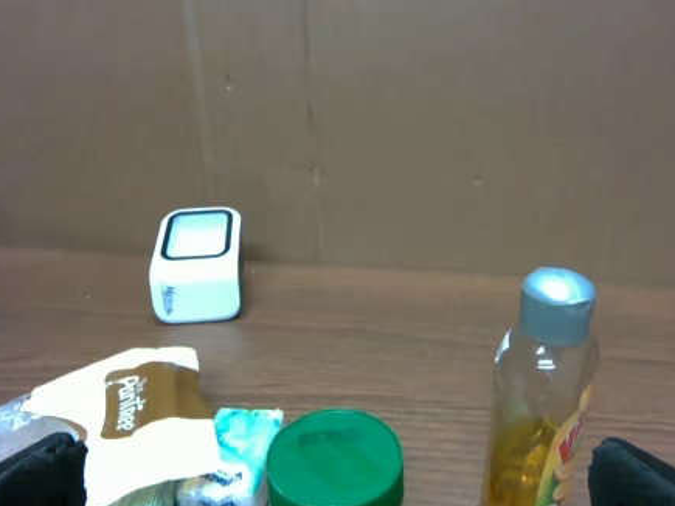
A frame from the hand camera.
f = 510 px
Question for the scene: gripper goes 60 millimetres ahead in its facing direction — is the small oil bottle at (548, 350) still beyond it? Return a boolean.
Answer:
true
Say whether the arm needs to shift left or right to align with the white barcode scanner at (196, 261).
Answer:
Easy: left.
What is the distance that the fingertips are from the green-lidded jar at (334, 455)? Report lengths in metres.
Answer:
Looks like 0.147 metres.
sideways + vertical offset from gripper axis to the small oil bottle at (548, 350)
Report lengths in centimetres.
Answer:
It's 8.7 centimetres right and 5.0 centimetres down.
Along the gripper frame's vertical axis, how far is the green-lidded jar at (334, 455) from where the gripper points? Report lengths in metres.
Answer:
Move 0.101 metres down.
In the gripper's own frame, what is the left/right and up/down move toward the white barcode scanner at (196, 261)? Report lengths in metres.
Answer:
Shift 0.159 metres left and 0.127 metres down.
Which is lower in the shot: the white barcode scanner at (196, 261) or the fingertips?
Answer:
In the shot, the fingertips appear lower than the white barcode scanner at (196, 261).
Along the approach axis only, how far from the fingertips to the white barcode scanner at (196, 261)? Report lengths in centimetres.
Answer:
Something like 40.0 centimetres.
